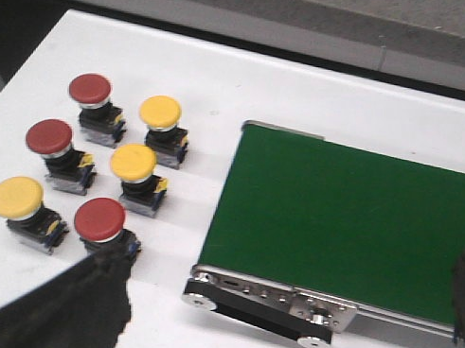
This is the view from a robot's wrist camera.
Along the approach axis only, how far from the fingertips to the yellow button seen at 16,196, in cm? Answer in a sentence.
Along where the gripper points, the separation between its tips and the yellow button seen at 16,196 is 24.4cm.
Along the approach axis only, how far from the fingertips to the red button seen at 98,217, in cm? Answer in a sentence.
Along where the gripper points, the separation between its tips and the red button seen at 98,217 is 23.5cm.
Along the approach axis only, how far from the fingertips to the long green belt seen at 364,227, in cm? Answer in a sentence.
Along where the gripper points, the separation between its tips and the long green belt seen at 364,227 is 25.7cm.
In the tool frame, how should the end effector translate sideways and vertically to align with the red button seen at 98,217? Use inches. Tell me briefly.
Move 5.9in to the left and 3.5in down.
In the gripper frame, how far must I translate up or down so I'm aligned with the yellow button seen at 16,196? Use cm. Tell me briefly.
Shift 7.4cm down.
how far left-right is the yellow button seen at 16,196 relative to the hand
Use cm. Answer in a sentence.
The off-center distance of the yellow button seen at 16,196 from the gripper centerline is 21.5cm to the left.
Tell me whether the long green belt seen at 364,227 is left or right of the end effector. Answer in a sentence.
Relative to my fingers, the long green belt seen at 364,227 is on my right.
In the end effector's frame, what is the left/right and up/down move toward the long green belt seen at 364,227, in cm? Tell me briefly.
Move 6.2cm to the right and 11.1cm down.
